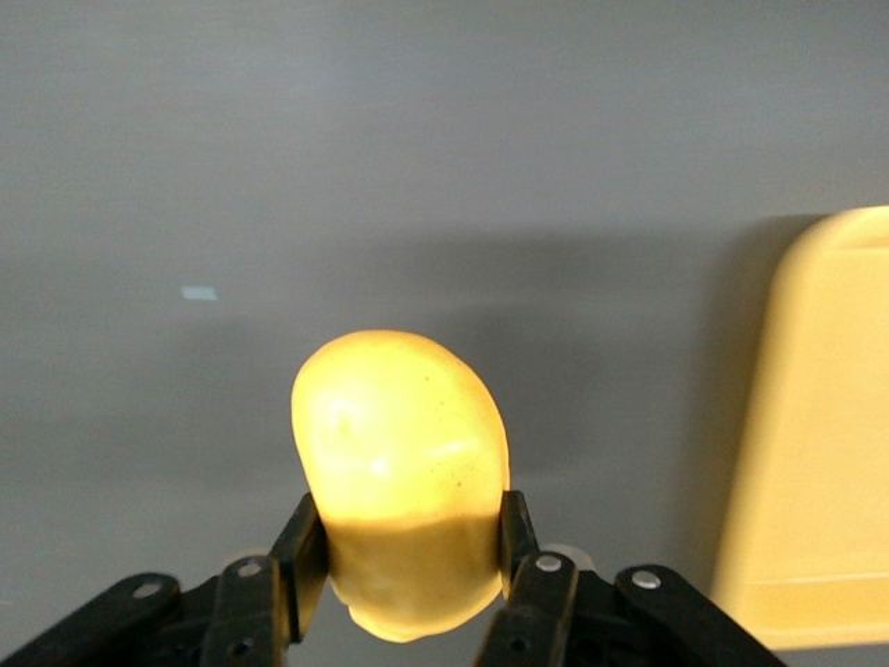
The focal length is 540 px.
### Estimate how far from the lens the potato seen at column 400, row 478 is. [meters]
0.125 meters.

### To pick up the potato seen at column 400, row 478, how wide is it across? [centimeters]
5.2 centimeters.

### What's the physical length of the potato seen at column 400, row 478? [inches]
3.2 inches.

